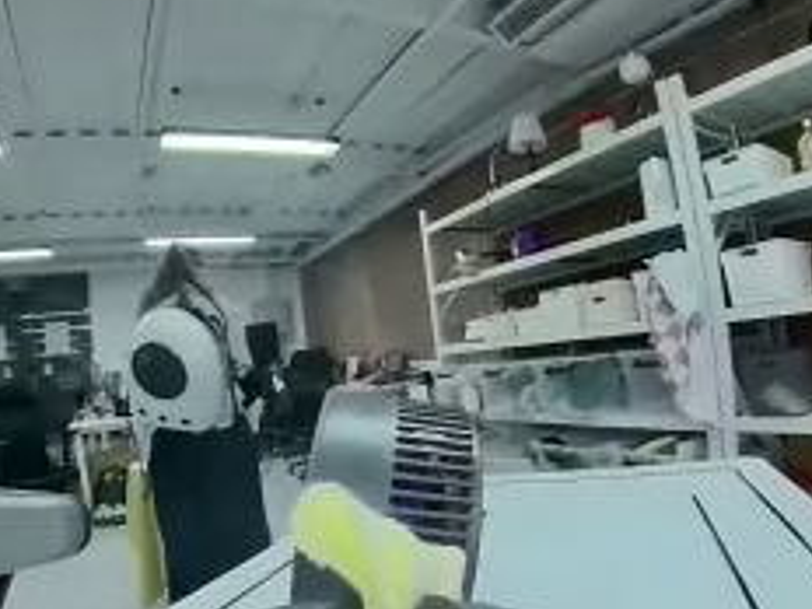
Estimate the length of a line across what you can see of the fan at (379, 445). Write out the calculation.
True span ≈ 8.8 cm
Edges: (322, 411), (481, 507)
Span in pixels = √((481 − 322)² + (507 − 411)²) = 186 px
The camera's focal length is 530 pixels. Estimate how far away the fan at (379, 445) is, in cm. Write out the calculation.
Depth = focal length × true span / span in pixels = 530 × 8.8 / 186 = 25.1 cm
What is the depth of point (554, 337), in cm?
264.6
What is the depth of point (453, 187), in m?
4.355
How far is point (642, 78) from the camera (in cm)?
212.5
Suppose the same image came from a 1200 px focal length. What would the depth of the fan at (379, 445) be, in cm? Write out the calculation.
Depth = focal length × true span / span in pixels = 1200 × 8.8 / 186 = 56.8 cm
